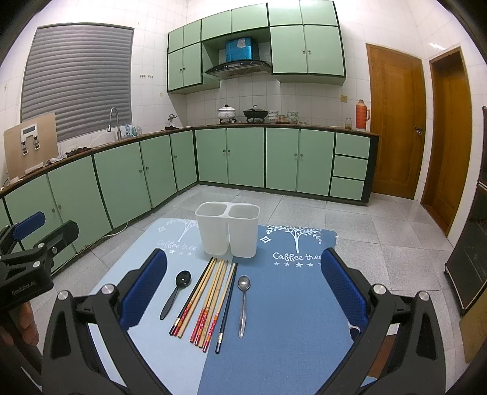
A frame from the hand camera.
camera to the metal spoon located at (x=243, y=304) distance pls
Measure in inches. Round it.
13

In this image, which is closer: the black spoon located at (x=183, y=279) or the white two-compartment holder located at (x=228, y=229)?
black spoon

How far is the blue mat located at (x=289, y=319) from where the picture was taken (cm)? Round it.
29

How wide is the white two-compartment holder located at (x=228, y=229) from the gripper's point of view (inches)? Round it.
6

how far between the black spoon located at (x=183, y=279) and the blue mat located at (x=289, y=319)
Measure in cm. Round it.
25

